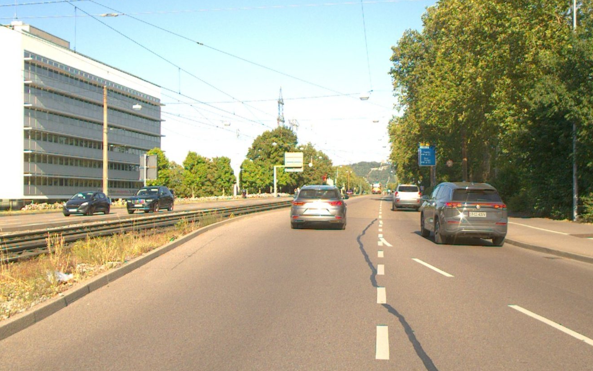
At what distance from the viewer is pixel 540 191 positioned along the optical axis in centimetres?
3345

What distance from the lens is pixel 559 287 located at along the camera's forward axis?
11.2 m

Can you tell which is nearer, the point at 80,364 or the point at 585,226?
the point at 80,364

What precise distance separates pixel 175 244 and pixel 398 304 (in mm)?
8270

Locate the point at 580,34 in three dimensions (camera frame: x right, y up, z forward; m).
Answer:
(11.11, 5.61, 28.11)

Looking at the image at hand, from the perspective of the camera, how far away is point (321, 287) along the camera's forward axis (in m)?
10.8

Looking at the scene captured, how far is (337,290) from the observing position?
34.3 feet

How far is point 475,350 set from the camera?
6812 mm

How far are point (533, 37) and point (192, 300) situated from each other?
25406 mm

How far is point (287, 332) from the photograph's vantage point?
7.49m

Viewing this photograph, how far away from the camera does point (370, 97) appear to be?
5228 cm

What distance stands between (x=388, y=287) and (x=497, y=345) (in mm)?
3898

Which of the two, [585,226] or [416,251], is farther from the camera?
[585,226]

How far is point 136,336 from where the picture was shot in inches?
286

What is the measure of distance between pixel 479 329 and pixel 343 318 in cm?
150

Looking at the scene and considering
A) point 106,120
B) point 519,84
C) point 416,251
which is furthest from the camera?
point 106,120

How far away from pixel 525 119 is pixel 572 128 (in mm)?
2194

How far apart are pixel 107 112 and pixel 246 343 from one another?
69948 mm

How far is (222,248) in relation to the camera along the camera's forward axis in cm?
1675

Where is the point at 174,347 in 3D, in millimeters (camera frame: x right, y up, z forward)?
(-1131, -1435, 6816)

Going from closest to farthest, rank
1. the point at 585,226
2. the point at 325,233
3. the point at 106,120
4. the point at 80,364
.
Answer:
the point at 80,364, the point at 325,233, the point at 585,226, the point at 106,120

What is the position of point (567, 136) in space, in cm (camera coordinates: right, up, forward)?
(1133, 194, 3007)

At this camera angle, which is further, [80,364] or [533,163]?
[533,163]
